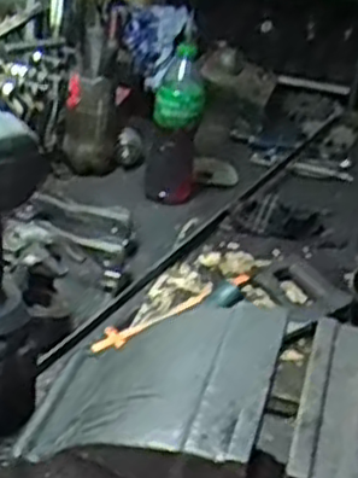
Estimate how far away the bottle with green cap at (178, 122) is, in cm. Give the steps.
Opposite edges: (187, 41), (165, 204)
Actual span ≈ 26.4 cm
Apparent span = √((187 − 165)² + (204 − 41)²) = 164 px
Focal length ≈ 850 px
Distance = focal length × actual span / apparent span = 850 × 26.4 / 164 = 136.8 cm
